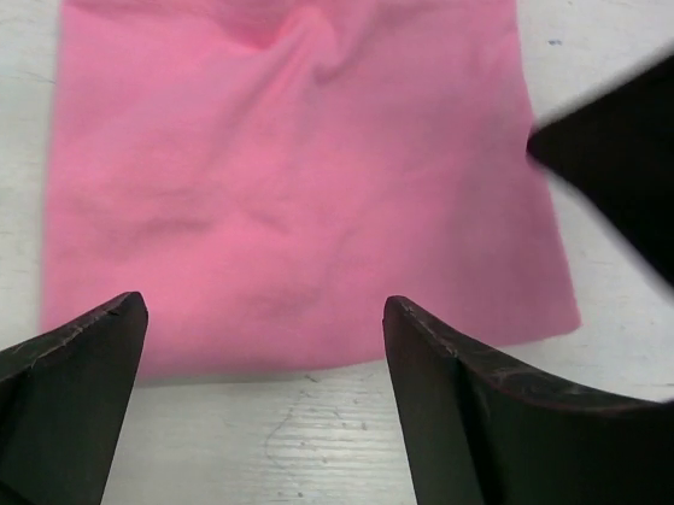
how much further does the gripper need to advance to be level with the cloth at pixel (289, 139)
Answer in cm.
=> 10.6 cm
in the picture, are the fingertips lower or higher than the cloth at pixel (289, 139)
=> lower
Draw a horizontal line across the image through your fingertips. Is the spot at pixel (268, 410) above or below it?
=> below
